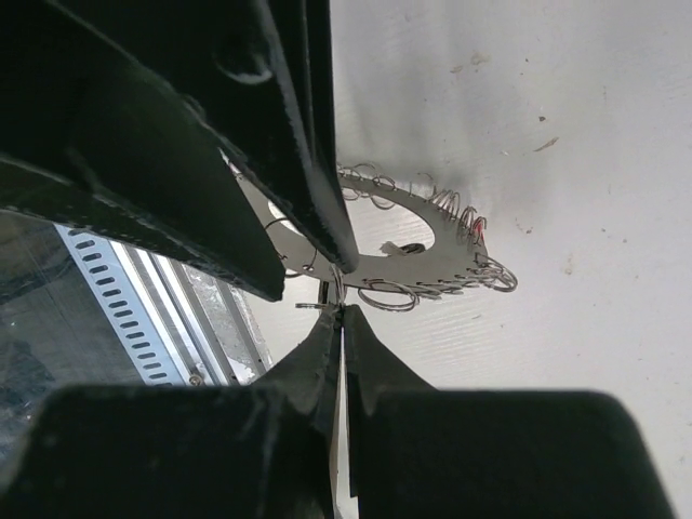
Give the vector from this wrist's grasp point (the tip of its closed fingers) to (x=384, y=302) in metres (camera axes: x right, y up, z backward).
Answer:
(0.029, -0.012, -0.167)

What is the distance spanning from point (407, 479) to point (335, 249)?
0.278ft

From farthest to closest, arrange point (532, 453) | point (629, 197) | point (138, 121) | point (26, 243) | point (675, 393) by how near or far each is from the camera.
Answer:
point (26, 243) → point (675, 393) → point (629, 197) → point (138, 121) → point (532, 453)

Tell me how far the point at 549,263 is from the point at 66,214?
285mm

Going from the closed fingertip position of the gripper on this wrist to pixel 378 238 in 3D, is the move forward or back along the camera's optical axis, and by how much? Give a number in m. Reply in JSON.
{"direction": "forward", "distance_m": 0.148}

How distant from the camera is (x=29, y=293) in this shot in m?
0.36

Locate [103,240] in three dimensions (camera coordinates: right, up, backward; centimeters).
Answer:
(-19.2, 1.7, -32.8)

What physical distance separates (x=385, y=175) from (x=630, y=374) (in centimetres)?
23.9

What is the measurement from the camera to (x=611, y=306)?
0.30 m

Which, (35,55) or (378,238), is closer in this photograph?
(35,55)

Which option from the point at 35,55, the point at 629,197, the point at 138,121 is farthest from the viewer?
the point at 629,197

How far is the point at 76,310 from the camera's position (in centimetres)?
35.8

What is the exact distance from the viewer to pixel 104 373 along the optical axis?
381 mm

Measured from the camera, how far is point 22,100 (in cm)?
6.3

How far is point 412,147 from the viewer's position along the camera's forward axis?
0.27m

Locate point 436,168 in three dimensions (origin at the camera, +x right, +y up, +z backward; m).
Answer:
(0.058, 0.061, -0.274)

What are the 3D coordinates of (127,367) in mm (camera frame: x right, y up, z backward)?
(-198, -94, -376)

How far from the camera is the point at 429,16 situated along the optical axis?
24.2 cm

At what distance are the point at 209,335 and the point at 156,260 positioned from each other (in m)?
0.08

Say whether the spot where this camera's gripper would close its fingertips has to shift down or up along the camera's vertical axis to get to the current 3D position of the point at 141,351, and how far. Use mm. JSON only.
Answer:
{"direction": "down", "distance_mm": 61}

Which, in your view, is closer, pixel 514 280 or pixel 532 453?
pixel 532 453

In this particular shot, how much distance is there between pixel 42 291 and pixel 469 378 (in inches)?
14.32

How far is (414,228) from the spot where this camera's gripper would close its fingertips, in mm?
155

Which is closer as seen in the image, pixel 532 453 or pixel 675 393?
pixel 532 453

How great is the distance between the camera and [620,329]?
30.2cm

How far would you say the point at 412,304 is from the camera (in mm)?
313

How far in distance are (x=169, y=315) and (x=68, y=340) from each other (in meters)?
0.11
